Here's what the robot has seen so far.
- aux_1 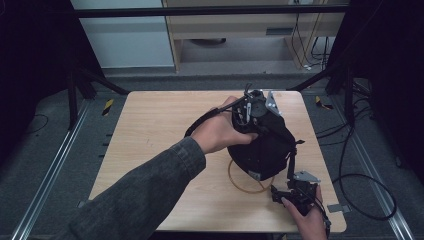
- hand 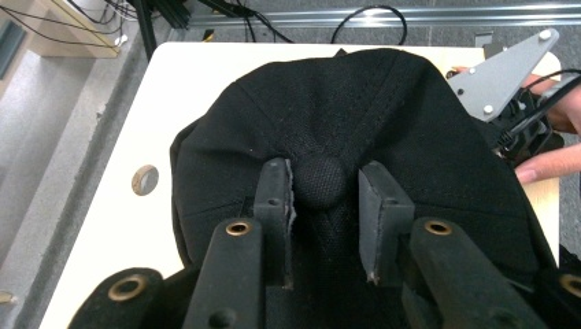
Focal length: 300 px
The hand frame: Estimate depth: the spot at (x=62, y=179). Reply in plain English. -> Somewhere near 1.32 metres.
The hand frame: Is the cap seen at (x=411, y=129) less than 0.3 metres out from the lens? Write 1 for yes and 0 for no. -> 1
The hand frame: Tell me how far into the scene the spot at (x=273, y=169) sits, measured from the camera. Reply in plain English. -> About 0.10 metres.
